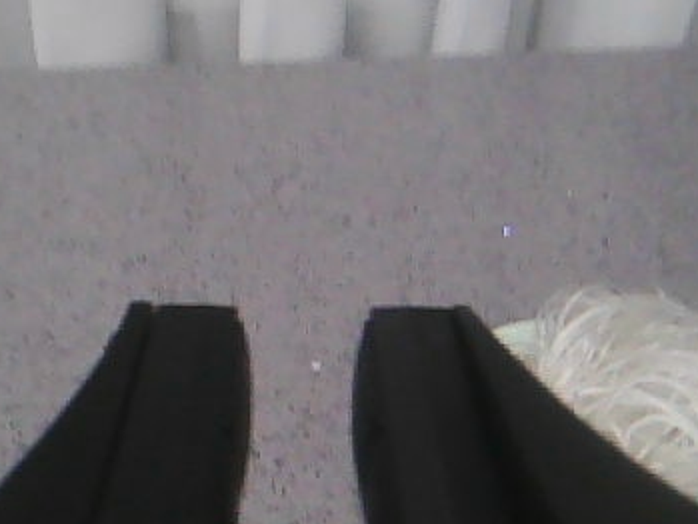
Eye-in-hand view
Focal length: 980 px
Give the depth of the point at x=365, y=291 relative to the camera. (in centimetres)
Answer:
48.2
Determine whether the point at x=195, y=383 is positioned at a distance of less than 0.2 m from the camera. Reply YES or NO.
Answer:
YES
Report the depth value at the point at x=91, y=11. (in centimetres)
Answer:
59.1
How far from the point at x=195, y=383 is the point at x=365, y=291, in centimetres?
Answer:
38.4
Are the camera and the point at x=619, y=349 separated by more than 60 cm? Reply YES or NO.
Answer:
NO
